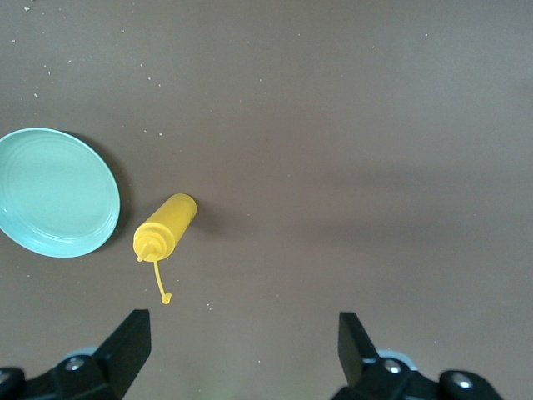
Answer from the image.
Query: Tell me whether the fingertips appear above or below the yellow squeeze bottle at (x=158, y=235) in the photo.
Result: Below
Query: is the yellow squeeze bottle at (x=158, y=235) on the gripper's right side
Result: Nope
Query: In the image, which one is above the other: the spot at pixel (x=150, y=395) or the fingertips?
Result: The fingertips
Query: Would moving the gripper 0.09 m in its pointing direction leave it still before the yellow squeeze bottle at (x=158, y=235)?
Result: Yep
